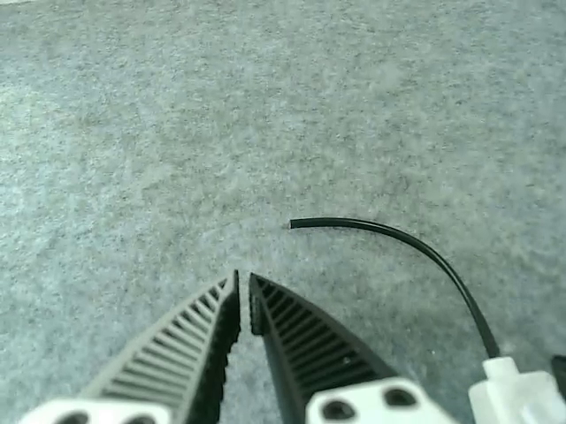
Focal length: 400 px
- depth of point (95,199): 226 mm
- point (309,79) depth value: 266 mm
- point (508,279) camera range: 181 mm
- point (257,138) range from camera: 241 mm
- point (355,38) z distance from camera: 283 mm
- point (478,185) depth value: 209 mm
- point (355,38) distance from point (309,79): 50 mm
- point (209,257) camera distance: 198 mm
